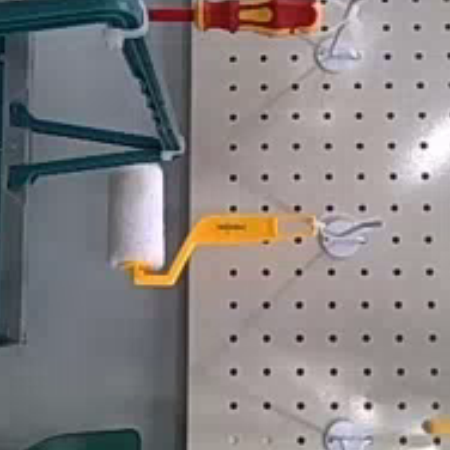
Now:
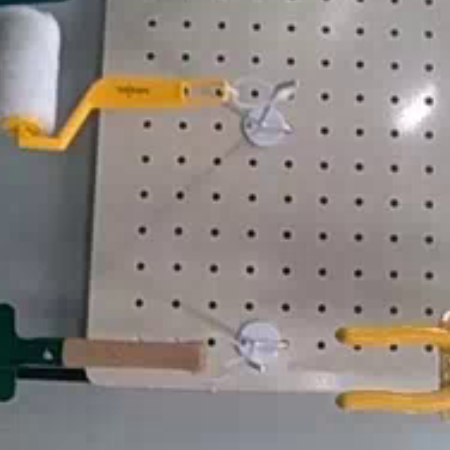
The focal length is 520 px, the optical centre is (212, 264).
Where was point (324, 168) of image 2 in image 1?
[397, 274]
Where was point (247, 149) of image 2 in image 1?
[326, 260]
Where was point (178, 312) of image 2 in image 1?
[269, 413]
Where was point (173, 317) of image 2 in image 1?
[265, 418]
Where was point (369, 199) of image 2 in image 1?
[441, 302]
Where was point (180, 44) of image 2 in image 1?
[259, 165]
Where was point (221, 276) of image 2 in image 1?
[307, 378]
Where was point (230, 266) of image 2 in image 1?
[316, 369]
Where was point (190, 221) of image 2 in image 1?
[276, 328]
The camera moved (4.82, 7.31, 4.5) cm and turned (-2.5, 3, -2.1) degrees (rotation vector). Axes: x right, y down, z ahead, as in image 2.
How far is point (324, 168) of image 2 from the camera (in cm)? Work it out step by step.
In image 1: (397, 274)
Lens distortion: small
Without the rotation = (397, 274) rotated by (2.5, -3, 2.1) degrees = (367, 257)
Disparity in y = 257 − 168 = 89 px
Pixels from centre = 257 − 264 = -7 px
Depth = (focal length × move down − pixels from centre × move ahead) ÷ disparity = (520 × 7.31 − (-7) × 4.5) ÷ 89 = (3801.2 − (-31.5)) ÷ 89 = 3832.7 ÷ 89 = 43.1 cm
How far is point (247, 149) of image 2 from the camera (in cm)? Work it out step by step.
In image 1: (326, 260)
Lens distortion: small
Without the rotation = (326, 260) rotated by (2.5, -3, 2.1) degrees = (298, 241)
Disparity in y = 241 − 149 = 92 px
Pixels from centre = 241 − 264 = -23 px
Depth = (focal length × move down − pixels from centre × move ahead) ÷ disparity = (520 × 7.31 − (-23) × 4.5) ÷ 92 = (3801.2 − (-103.5)) ÷ 92 = 3904.7 ÷ 92 = 42.4 cm
